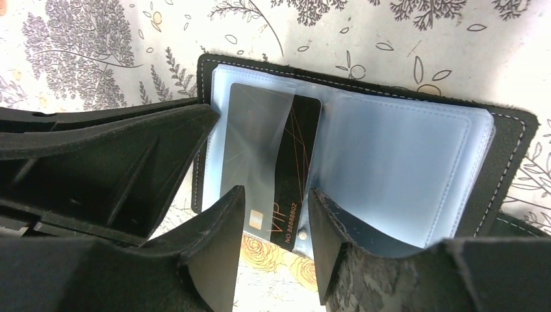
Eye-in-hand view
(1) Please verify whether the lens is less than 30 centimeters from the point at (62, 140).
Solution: yes
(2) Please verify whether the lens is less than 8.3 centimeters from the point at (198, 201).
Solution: no
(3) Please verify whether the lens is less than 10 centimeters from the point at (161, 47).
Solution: no
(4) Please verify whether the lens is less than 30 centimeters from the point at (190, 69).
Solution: yes
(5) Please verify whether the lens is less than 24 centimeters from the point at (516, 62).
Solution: yes
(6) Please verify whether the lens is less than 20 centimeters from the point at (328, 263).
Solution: yes
